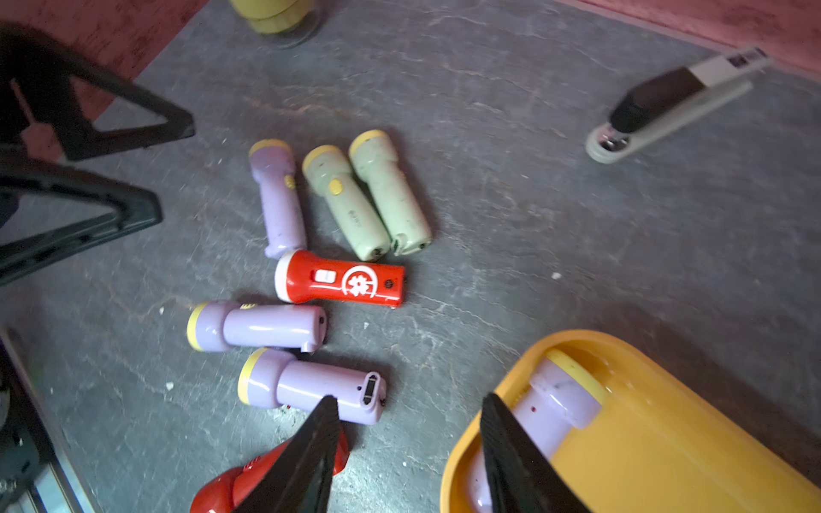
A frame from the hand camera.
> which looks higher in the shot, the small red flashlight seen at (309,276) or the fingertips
the small red flashlight seen at (309,276)
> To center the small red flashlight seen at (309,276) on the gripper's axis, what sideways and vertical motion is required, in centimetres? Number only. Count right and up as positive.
[-8.9, -4.8]
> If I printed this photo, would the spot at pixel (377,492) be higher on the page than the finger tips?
no
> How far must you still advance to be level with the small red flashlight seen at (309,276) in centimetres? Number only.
16.2
